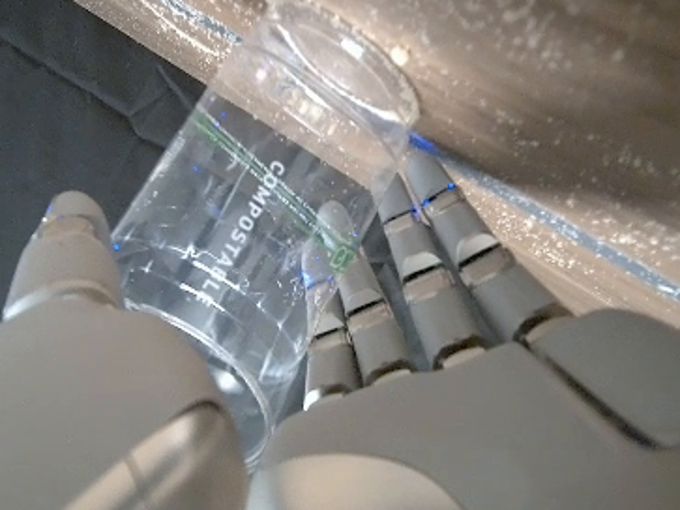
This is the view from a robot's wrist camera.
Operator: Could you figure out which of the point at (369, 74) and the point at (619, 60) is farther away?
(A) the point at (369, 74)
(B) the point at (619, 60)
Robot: A
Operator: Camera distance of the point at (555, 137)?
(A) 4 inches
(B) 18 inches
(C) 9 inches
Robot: A
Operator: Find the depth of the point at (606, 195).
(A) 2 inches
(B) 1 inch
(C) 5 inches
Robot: C
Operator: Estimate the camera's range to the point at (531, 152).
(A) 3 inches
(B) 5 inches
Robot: B
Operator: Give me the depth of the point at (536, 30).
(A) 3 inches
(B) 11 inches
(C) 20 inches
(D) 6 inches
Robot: A
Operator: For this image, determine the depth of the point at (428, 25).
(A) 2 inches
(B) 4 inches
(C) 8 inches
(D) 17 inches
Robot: B
